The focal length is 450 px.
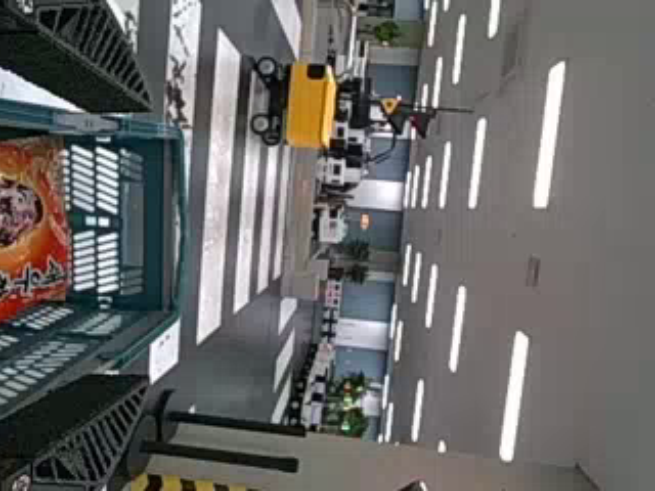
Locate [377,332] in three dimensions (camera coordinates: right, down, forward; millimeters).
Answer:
(1623, 2826, 14476)

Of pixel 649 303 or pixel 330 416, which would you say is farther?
pixel 330 416

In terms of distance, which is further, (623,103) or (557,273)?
(557,273)

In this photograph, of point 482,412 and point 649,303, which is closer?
point 649,303

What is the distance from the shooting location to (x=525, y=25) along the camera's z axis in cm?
500.0

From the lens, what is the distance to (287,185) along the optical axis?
20.766 feet

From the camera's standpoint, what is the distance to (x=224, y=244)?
3620 millimetres

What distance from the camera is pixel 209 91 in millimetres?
2969

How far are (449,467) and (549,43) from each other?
388.2 cm

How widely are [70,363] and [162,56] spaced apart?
2283mm

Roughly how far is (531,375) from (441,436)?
3.35m

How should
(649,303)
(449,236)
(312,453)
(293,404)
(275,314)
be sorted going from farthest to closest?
(293,404) > (449,236) > (275,314) > (312,453) > (649,303)

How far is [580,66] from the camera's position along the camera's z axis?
3553 mm

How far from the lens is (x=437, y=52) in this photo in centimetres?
1075.1

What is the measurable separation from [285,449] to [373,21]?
13.52 meters

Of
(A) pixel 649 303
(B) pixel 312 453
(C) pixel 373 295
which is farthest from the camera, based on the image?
(C) pixel 373 295

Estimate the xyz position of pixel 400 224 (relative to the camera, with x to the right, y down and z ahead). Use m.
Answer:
(2.307, -0.688, 14.201)

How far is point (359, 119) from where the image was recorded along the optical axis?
9581 mm

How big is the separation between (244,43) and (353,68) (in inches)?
226.37

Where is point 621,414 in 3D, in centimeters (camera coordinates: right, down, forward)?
(168.8, 97.3, 256.4)

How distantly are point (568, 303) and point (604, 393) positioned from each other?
753 mm

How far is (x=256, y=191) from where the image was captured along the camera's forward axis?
453.9cm

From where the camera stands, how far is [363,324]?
1459.2 cm
